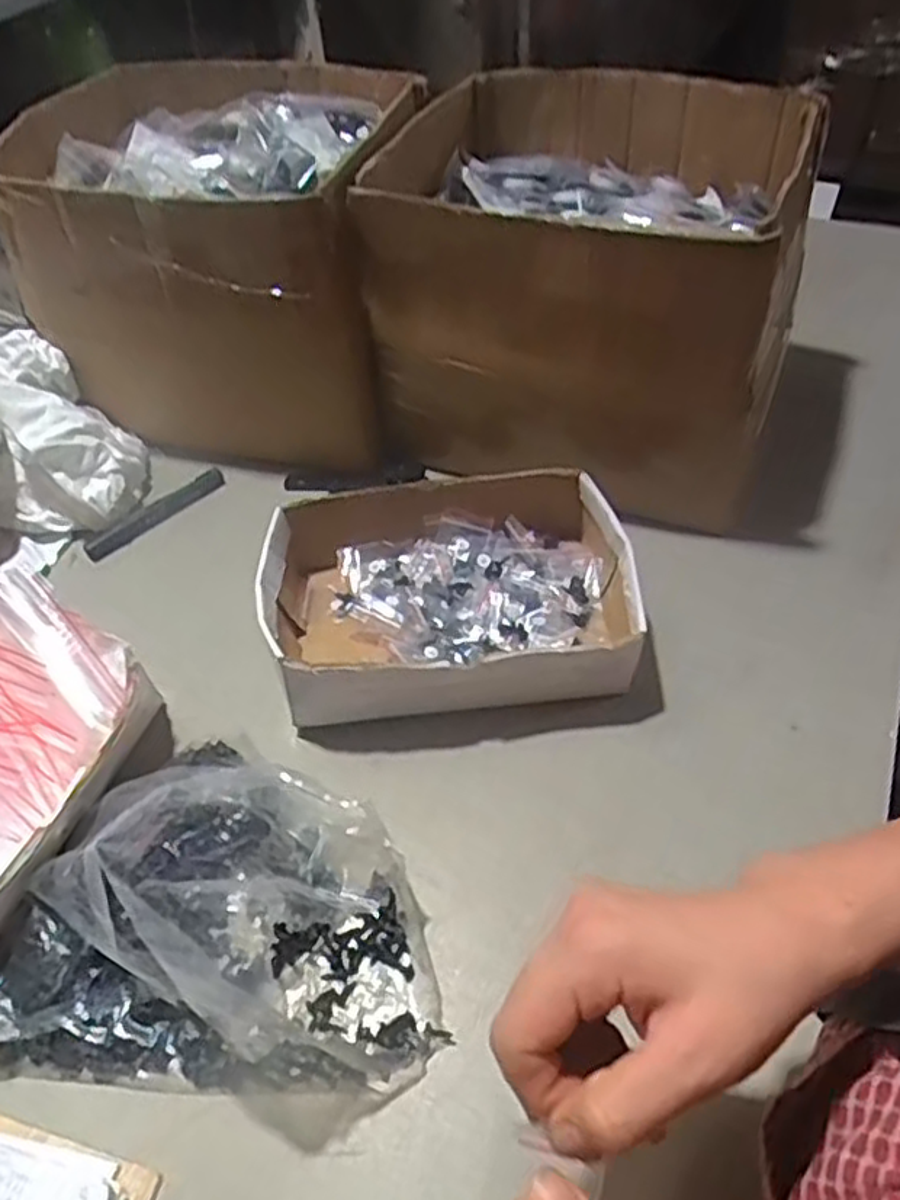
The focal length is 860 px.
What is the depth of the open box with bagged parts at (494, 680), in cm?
62.8
